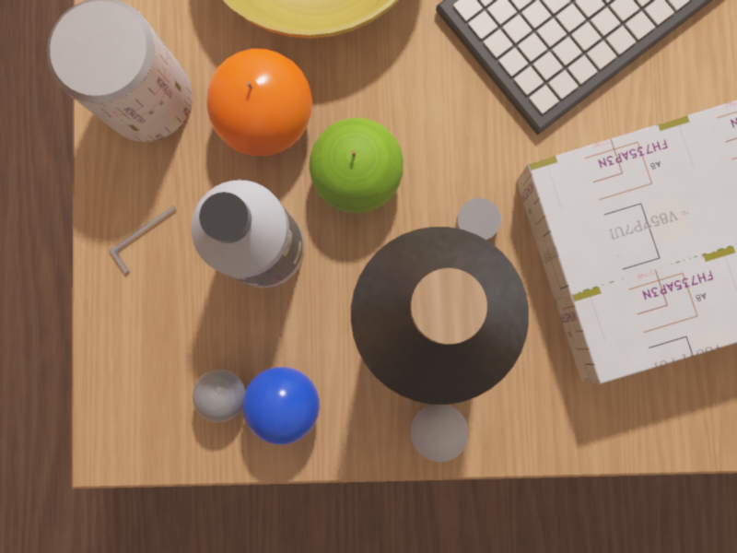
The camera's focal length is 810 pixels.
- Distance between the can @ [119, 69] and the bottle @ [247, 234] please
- 15 centimeters
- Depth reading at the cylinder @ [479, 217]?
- 62 centimeters
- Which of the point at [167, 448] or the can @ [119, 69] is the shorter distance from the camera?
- the can @ [119, 69]
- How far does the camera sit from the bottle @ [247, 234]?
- 51 centimeters
